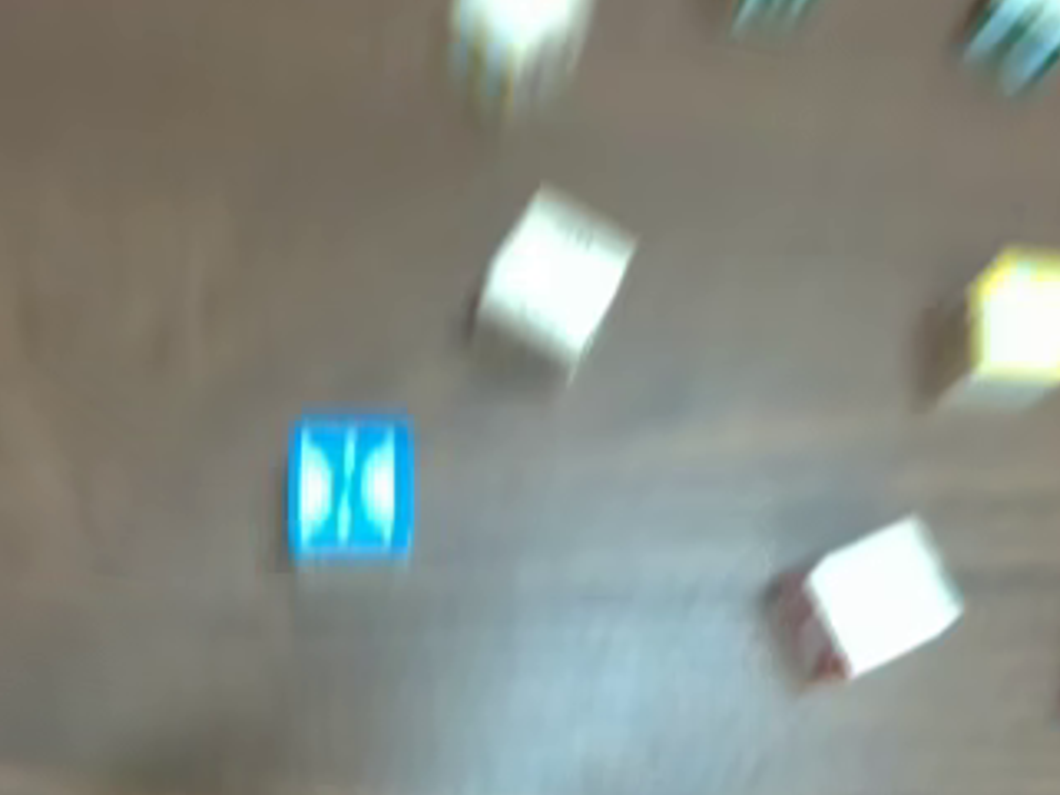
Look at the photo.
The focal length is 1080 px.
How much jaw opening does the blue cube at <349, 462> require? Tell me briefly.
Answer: Best guess: 0.03 m.
